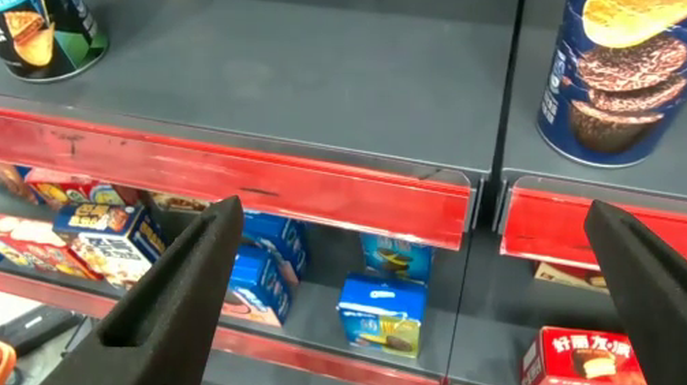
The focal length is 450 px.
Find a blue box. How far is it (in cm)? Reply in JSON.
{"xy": [380, 306], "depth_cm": 51.0}
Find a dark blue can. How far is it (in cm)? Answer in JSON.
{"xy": [648, 34], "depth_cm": 19.3}
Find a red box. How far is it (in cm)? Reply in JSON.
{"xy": [581, 367], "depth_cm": 48.1}
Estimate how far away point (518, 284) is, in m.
0.652
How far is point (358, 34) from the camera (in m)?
0.328
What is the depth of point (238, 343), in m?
0.640
